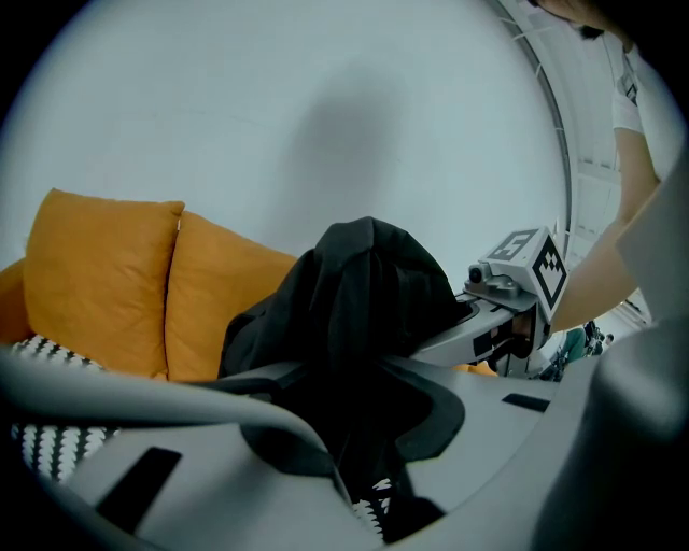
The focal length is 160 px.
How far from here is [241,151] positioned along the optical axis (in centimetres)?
27.2

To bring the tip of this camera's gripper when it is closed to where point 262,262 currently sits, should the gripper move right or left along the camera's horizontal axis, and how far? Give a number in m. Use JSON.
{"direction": "left", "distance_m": 0.150}

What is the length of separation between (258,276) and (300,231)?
0.182 meters

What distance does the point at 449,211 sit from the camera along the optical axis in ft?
1.596

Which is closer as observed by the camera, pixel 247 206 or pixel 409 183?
pixel 247 206

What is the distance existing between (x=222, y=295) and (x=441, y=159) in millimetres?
666

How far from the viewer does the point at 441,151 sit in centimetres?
39.4

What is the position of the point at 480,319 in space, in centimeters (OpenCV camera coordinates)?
(12.0, 3.9, 11.7)

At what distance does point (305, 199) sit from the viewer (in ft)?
1.181

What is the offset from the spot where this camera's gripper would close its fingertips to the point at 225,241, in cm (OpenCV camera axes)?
(-21.8, -11.2, 13.5)

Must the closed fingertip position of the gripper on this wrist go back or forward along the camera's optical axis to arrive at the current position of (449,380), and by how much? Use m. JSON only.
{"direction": "back", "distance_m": 0.056}

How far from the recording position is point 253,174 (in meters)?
0.303

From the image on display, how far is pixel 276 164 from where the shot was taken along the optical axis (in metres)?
0.309

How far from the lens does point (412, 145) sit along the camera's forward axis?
1.210ft

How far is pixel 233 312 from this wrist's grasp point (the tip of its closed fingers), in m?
0.221

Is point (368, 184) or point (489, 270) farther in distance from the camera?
point (368, 184)

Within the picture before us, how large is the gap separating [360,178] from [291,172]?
0.552 feet

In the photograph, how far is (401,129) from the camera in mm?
343

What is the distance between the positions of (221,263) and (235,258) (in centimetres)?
2.4

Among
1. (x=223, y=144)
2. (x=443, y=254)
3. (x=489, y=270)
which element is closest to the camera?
(x=489, y=270)

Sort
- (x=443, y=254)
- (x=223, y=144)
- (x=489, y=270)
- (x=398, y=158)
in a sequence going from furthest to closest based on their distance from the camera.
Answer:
(x=443, y=254)
(x=398, y=158)
(x=223, y=144)
(x=489, y=270)

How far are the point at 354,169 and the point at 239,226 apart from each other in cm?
31.2

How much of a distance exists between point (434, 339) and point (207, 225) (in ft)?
1.238

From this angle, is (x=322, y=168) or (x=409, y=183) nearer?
(x=322, y=168)

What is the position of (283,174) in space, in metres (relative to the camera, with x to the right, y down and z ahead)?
(-0.140, -0.229, 0.324)

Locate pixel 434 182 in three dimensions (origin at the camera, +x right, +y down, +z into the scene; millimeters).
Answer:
(277, -289, 429)

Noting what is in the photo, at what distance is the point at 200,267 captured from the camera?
0.216 m
